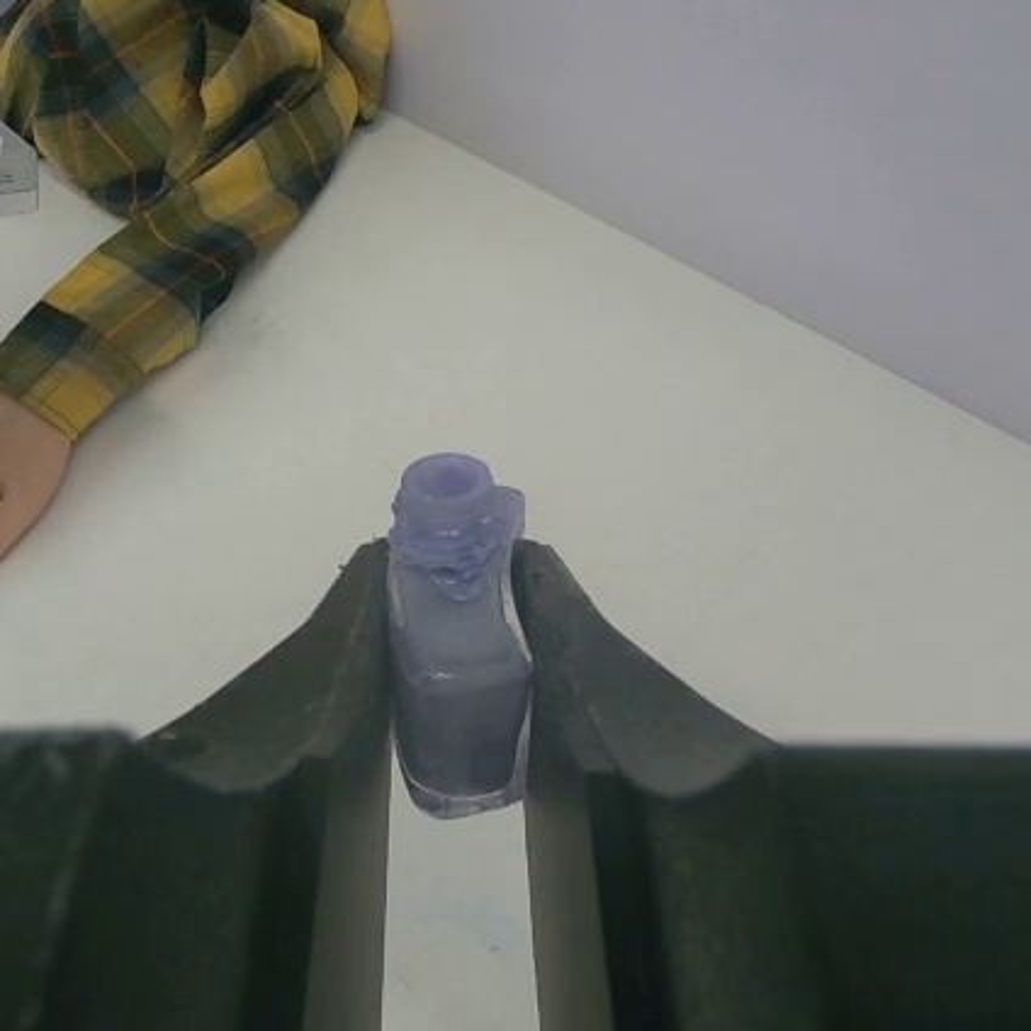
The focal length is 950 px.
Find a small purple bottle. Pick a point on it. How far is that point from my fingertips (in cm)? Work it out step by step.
Where the fingertips would meet: at (460, 571), depth ≈ 14.9 cm
Small purple bottle: at (463, 679), depth ≈ 11.3 cm
Forward = object depth − fingertip depth = 11.3 − 14.9 = -3.6 cm
Right of the fingertips ≈ 0.1 cm
Down from the fingertips ≈ 0.9 cm
Distance = √(forward² + right² + down²) = √((-3.6)² + 0.1² + 0.9²) = 3.7 cm
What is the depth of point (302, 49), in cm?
63.7
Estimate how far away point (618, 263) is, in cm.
63.1
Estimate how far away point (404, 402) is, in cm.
55.4
